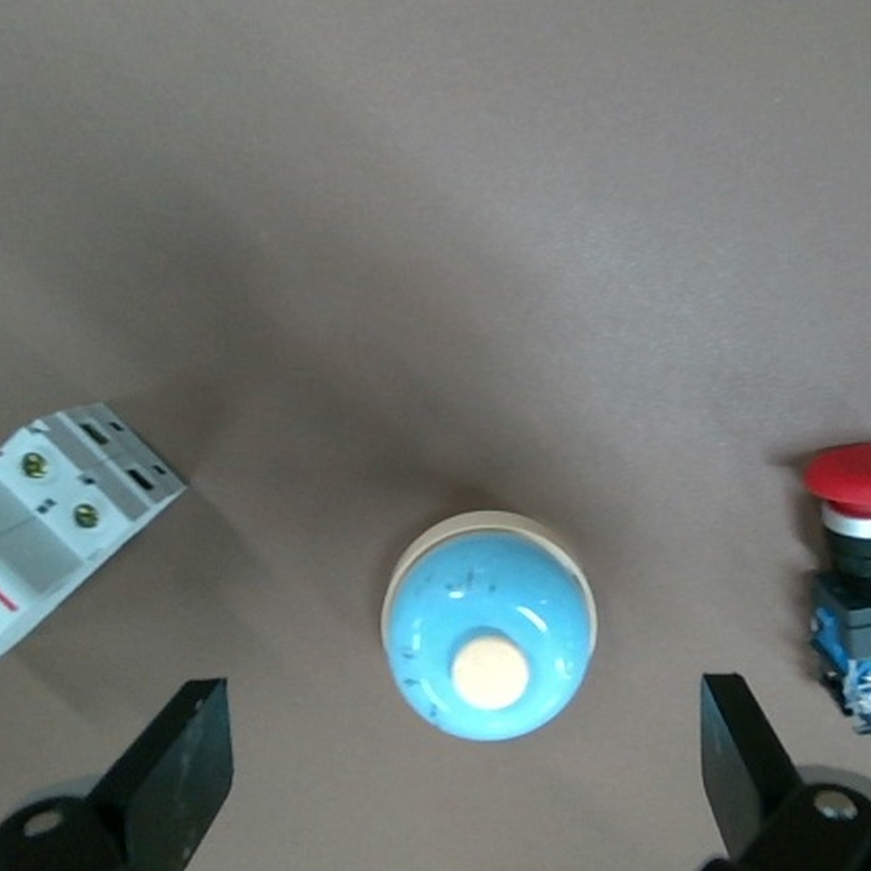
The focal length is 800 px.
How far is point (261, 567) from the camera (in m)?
0.24
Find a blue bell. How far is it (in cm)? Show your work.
Location: (489, 623)
Edge pixels: (407, 548), (565, 706)
Size in pixels = sqrt((565 - 407)^2 + (706 - 548)^2) = 223 px
Actual size ≈ 6.4 cm
Depth = focal length * actual size / size in pixels = 800 * 6.4 / 223 = 23.0 cm
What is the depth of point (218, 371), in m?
0.23
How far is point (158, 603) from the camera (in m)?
0.24
